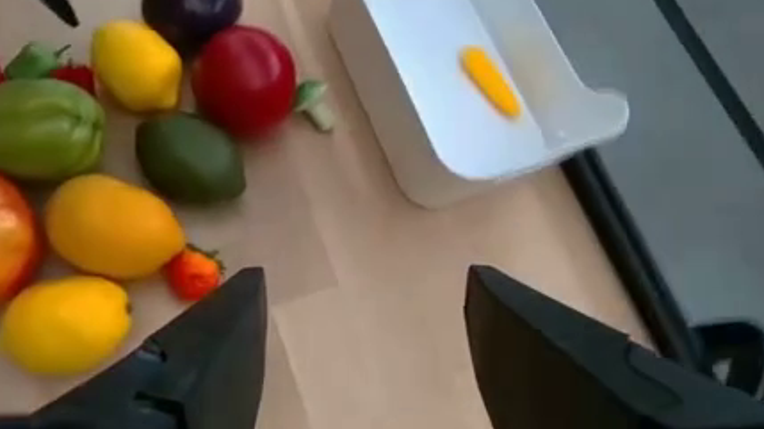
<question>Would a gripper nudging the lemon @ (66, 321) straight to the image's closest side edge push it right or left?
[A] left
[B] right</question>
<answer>A</answer>
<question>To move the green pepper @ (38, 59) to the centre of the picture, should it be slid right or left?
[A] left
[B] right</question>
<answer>B</answer>
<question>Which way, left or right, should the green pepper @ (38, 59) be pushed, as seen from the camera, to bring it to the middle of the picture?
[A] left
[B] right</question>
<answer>B</answer>
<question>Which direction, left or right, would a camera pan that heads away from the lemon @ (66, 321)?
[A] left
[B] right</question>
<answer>B</answer>
